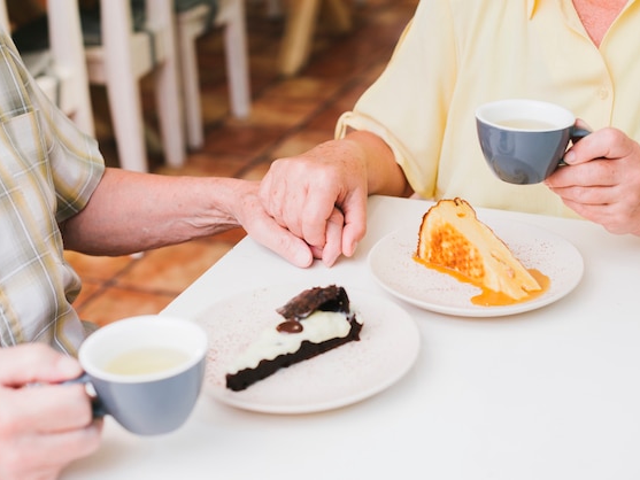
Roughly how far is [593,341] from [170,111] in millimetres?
2527

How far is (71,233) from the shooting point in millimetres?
1259

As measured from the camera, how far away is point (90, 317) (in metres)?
2.34

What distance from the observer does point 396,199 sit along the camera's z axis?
4.13ft

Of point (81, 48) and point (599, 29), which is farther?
point (81, 48)

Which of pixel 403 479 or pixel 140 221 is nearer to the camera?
pixel 403 479

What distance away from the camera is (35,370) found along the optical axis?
0.68m

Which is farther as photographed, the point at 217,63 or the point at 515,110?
the point at 217,63

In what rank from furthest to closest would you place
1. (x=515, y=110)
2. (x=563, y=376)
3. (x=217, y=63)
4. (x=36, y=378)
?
(x=217, y=63), (x=515, y=110), (x=563, y=376), (x=36, y=378)

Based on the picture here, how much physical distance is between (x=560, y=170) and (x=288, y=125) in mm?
2663

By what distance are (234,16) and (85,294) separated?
1.54m

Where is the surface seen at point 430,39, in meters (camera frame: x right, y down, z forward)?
(0.17, -0.31, 1.32)

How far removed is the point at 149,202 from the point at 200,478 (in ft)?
1.96

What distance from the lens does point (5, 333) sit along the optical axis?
1025mm

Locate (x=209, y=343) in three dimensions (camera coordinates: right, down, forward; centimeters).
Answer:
(-11, 11, 89)

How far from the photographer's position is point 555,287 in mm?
981

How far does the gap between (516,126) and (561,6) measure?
0.29m

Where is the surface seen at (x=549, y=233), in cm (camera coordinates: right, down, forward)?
(29, -1, 111)

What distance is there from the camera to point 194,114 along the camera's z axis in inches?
135

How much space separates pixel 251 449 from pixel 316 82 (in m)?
3.46

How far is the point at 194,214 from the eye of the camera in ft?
4.14

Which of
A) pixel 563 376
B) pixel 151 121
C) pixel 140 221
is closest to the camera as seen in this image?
pixel 563 376

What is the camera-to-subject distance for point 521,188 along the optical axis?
1.30 m
